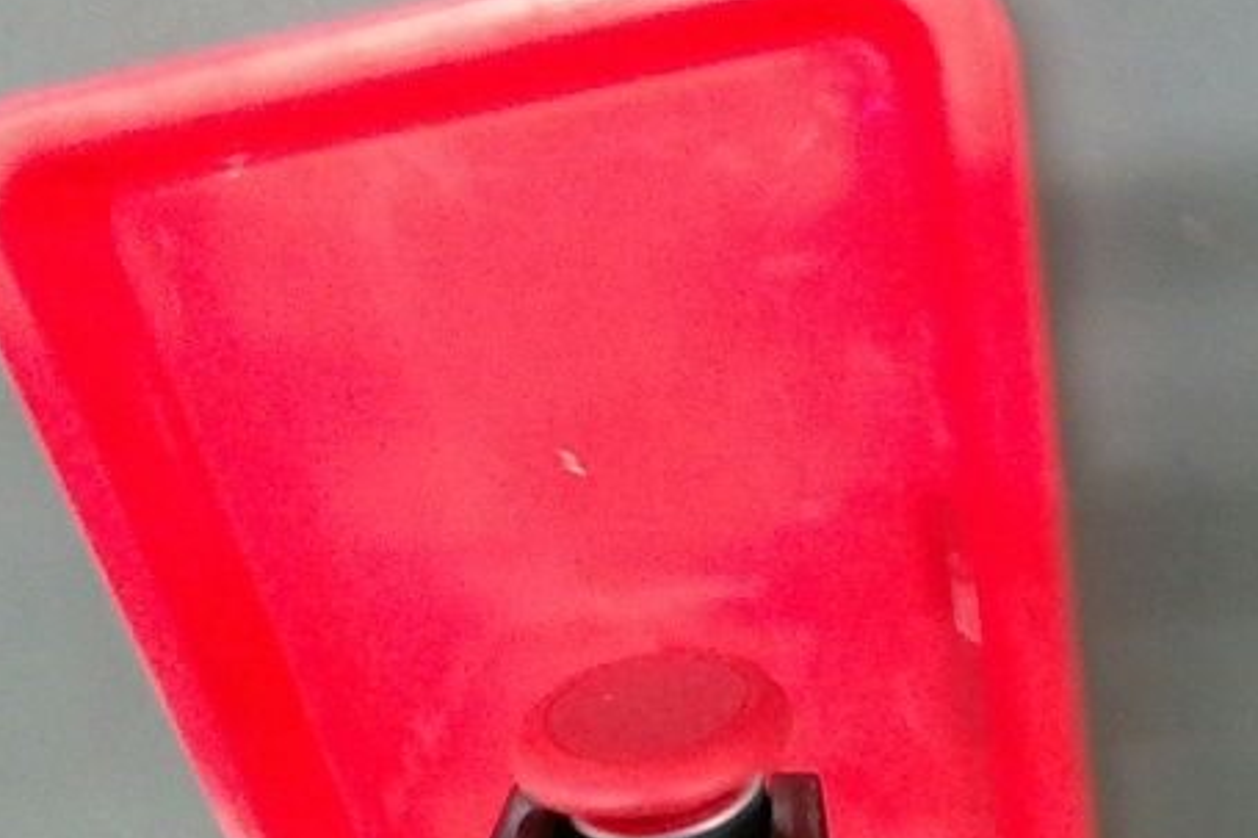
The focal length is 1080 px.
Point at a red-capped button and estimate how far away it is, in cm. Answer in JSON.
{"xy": [640, 748], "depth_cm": 13.8}
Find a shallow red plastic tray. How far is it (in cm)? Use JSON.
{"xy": [474, 347], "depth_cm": 29.3}
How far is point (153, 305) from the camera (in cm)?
30.2
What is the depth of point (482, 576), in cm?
32.2
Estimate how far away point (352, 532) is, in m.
0.32
